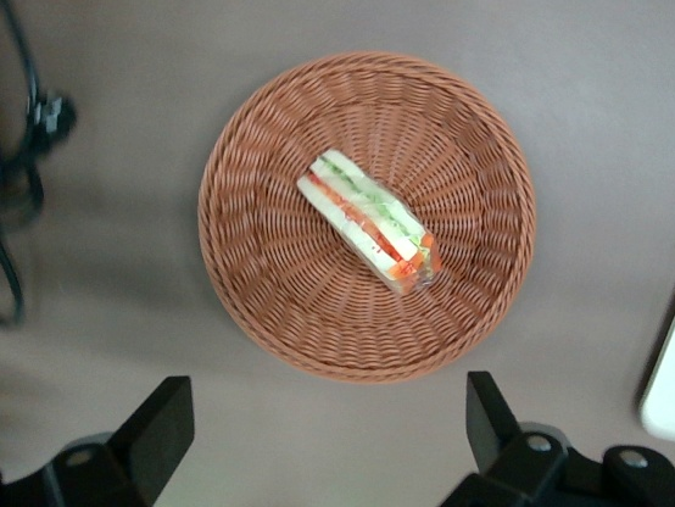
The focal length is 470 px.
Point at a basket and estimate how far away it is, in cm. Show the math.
Location: (262, 289)
Edge pixels: (199, 217), (534, 217)
Apparent size = 534 - 199 = 335 px
Actual size: about 29.1 cm
Depth = focal length * actual size / apparent size = 470 * 29.1 / 335 = 40.8 cm
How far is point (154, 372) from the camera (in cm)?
48.1
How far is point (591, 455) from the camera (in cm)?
53.5
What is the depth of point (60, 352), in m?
0.470
